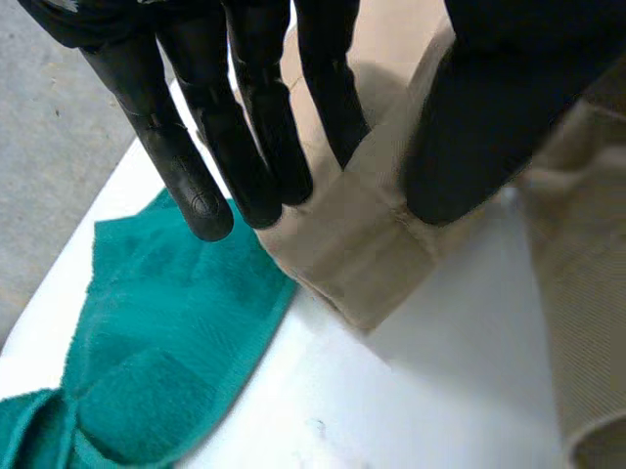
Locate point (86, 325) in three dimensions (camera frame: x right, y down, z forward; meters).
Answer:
(-0.163, 0.063, 0.272)

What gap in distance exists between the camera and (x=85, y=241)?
51.0 centimetres

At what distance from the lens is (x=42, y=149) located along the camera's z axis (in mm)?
534

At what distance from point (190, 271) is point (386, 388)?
0.147 meters

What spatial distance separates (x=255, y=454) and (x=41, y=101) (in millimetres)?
570

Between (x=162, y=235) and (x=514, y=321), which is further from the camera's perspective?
(x=162, y=235)

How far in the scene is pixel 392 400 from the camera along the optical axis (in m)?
0.132

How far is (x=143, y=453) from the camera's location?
18.4 centimetres

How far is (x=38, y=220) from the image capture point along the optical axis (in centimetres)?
55.7

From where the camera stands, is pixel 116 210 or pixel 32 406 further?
pixel 116 210

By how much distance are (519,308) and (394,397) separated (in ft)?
0.167

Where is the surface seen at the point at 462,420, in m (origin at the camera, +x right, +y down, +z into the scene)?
(0.045, 0.055, 0.115)

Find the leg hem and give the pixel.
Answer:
[362, 254]

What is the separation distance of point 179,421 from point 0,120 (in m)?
0.530

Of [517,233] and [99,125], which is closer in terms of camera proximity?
[517,233]

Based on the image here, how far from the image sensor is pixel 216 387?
6.99 inches

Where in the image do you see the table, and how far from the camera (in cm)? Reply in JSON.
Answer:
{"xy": [440, 392], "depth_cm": 12.3}

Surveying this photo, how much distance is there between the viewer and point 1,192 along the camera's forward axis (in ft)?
1.715

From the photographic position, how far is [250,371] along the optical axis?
180 mm
